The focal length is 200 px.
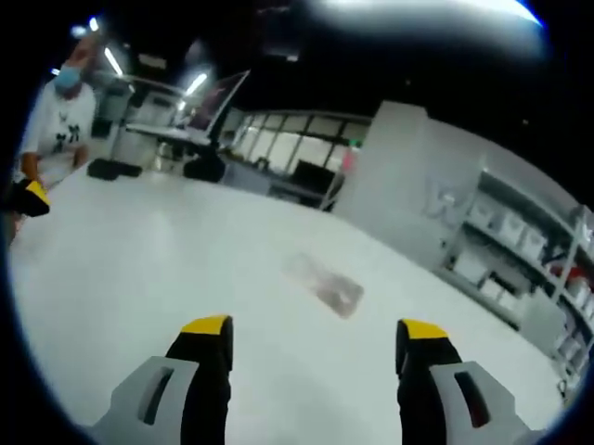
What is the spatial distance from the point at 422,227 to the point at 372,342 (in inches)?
90.58

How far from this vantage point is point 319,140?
12.114 feet

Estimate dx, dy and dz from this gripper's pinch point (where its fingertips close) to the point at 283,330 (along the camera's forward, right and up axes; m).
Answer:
(0.049, -0.036, -0.045)

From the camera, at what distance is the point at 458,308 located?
0.47 metres

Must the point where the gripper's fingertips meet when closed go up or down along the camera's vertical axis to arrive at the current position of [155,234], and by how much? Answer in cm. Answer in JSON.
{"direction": "up", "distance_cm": 5.0}

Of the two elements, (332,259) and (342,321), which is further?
(332,259)

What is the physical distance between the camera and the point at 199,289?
0.568 feet

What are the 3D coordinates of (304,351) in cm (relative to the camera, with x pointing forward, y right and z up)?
(16.0, -0.3, -11.5)

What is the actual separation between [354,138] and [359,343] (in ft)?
11.82

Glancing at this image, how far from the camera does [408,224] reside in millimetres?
2210

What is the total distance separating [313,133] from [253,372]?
426.6 cm

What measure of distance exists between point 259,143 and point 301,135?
1.32 meters

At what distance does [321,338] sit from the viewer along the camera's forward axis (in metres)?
0.19

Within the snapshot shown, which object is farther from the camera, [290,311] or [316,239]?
[316,239]

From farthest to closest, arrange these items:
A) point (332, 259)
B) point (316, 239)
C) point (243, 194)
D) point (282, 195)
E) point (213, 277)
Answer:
point (282, 195)
point (243, 194)
point (316, 239)
point (332, 259)
point (213, 277)

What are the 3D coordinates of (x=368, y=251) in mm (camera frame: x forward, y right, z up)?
(674, 214, -77)

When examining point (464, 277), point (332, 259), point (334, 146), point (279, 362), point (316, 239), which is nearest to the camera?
point (279, 362)

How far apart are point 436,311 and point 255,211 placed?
21.62 inches

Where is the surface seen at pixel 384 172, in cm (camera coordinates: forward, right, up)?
(247.1, 104.0, 78.3)

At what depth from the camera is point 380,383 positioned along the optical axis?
143 millimetres

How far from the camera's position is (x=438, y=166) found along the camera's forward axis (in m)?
2.02

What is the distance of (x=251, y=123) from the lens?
15.788 feet

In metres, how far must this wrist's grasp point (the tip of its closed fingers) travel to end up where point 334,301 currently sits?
0.15

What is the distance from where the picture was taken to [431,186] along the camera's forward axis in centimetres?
206.4

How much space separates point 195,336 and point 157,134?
563 millimetres

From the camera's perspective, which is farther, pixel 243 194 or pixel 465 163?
pixel 465 163

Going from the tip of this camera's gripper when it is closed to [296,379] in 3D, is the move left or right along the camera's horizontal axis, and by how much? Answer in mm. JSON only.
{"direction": "left", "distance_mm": 21}
